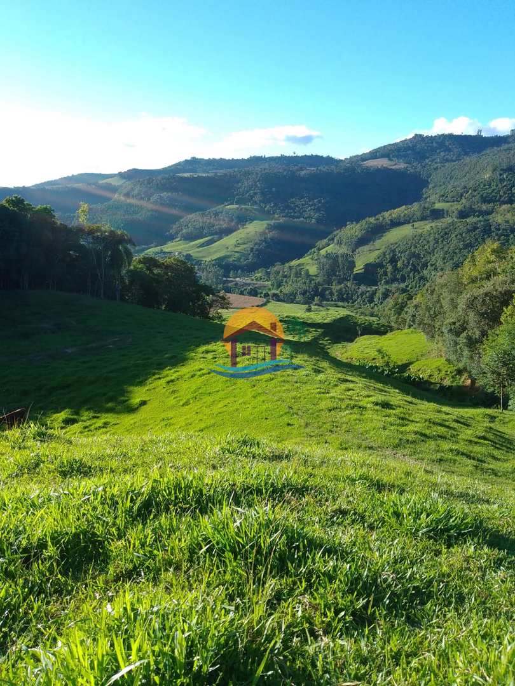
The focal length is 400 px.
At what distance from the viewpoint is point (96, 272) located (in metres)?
61.9

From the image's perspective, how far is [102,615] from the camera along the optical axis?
230cm

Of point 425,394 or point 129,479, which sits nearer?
point 129,479

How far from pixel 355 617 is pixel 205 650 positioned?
1204 millimetres

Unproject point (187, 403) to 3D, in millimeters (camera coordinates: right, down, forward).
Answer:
(-4104, 3579, 23406)

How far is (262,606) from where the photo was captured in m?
2.42

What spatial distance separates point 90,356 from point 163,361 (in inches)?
323

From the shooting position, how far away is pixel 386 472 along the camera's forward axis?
6.91 m

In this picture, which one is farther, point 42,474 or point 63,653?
point 42,474

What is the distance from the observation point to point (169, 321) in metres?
50.6

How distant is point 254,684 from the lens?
1.94 m

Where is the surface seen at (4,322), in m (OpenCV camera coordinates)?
(-28.46, -2.33, 44.72)

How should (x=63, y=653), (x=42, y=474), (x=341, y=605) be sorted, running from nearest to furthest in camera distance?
(x=63, y=653) → (x=341, y=605) → (x=42, y=474)

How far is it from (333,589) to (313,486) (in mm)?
2175

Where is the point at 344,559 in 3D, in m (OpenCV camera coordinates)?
(0.69, 1.72, 3.16)

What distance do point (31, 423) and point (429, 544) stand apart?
7912 millimetres

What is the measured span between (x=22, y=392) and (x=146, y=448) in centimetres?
2412

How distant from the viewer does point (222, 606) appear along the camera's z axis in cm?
235

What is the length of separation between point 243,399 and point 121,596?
784 inches

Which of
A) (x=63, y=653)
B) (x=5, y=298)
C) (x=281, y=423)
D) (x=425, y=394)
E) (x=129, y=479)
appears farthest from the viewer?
(x=5, y=298)

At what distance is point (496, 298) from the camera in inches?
1951

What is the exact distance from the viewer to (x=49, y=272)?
58062 mm

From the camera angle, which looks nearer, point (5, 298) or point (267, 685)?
point (267, 685)
